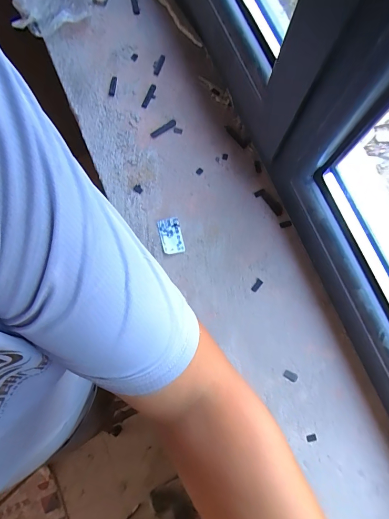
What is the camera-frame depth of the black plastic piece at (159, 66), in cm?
54.1
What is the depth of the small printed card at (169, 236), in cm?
47.4
